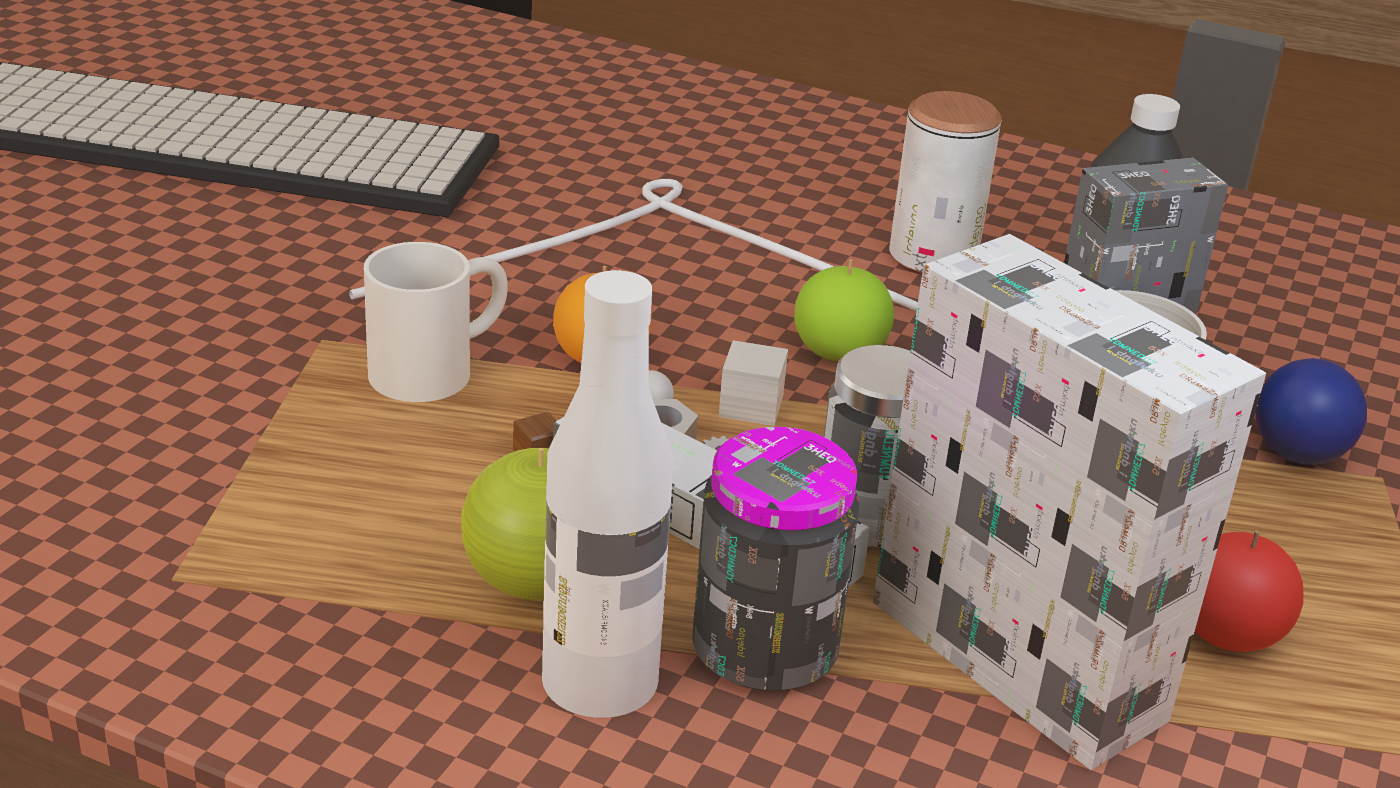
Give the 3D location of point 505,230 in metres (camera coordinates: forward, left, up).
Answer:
(1.335, 0.145, 0.122)

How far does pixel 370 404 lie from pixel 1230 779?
1.826 ft

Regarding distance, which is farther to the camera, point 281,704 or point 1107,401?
point 281,704

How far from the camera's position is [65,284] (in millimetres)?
1226

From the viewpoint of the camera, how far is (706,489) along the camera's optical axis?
899 mm

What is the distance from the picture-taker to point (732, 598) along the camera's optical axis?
0.894 meters

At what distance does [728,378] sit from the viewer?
112.3cm

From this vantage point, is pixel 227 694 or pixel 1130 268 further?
pixel 1130 268

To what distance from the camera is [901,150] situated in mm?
1501

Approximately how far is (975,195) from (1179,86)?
7.751 ft

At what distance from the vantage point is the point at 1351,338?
1.281m

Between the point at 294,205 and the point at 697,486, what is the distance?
0.490 m

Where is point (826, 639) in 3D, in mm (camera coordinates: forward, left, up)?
(914, -64, -125)

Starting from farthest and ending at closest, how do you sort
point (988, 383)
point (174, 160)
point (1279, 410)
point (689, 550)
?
point (174, 160) → point (1279, 410) → point (689, 550) → point (988, 383)

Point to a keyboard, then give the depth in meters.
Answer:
(240, 140), 1.395 meters

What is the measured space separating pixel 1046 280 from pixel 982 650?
0.198 meters

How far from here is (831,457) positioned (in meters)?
0.897

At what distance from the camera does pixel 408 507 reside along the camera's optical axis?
3.403 feet
